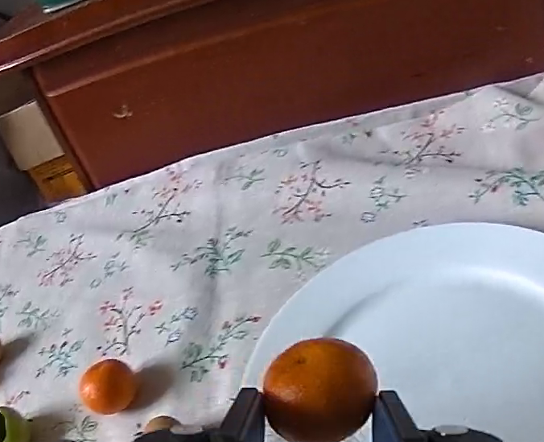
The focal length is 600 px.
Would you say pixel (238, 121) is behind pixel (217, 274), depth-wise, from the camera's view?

yep

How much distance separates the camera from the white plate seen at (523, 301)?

28.7 centimeters

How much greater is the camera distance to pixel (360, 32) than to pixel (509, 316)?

12.7 centimeters

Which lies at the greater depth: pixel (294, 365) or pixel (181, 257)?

pixel (181, 257)

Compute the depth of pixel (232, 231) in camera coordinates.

42.1 centimeters

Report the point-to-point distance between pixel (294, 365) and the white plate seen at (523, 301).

19.2 centimeters

